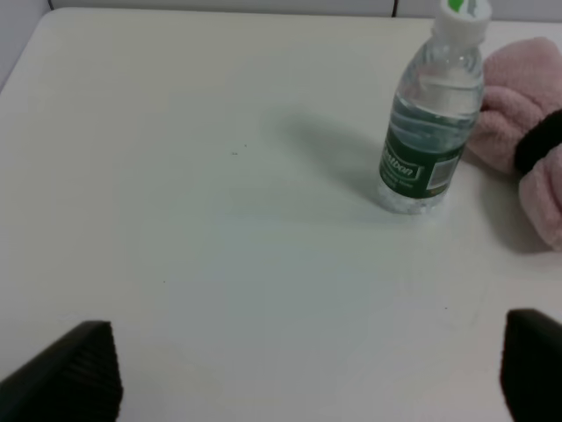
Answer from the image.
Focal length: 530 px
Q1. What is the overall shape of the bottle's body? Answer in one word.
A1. Cylindrical

Q2. Farther one, the spot at pixel column 219, row 290 or the spot at pixel column 113, row 39? Use a full sentence.
A2. Comparing the spot at pixel column 219, row 290 with the spot at pixel column 113, row 39, the object at greater depth is the spot at pixel column 113, row 39.

Q3. How much distance separates the camera from the bottle at column 430, row 124? Use cm. Use a full sentence.
A3. The distance between the camera and the bottle at column 430, row 124 comes out to 39.0 centimetres.

Q4. Depth reading at the pink towel at column 527, row 133? Use cm. Use a full sentence.
A4. The pink towel at column 527, row 133 appears at a camera distance of 45.0 centimetres.

Q5. how far away is the spot at pixel column 21, row 178 from the camera in this shot
Use cm. Use a full sentence.
A5. The spot at pixel column 21, row 178 is at a depth of 47.2 centimetres.

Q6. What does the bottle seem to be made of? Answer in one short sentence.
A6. The bottle seems to be made of clear plastic.

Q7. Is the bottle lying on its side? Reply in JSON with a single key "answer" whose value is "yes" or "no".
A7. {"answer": "no"}

